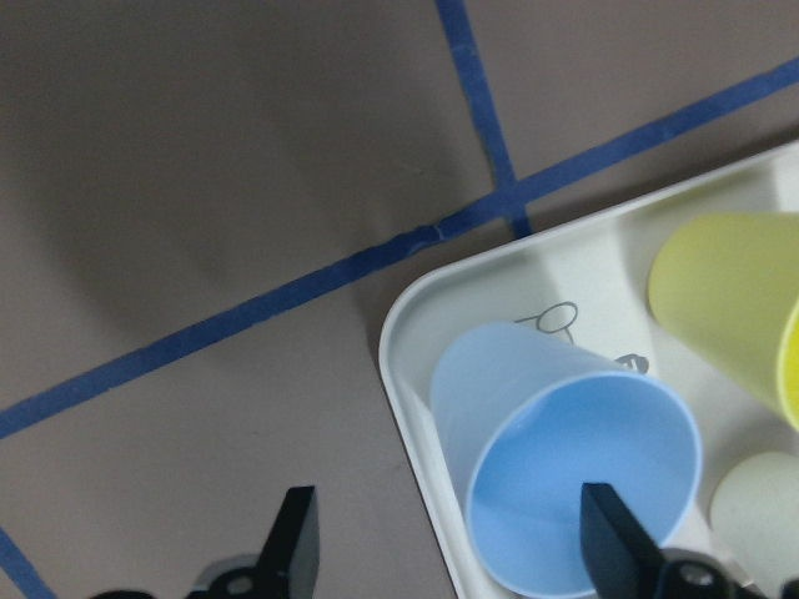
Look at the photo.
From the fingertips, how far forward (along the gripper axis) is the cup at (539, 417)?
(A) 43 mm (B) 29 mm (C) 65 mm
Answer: C
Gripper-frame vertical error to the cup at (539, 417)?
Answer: Up by 6 mm
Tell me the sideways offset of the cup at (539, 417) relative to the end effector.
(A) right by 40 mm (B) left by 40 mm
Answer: A
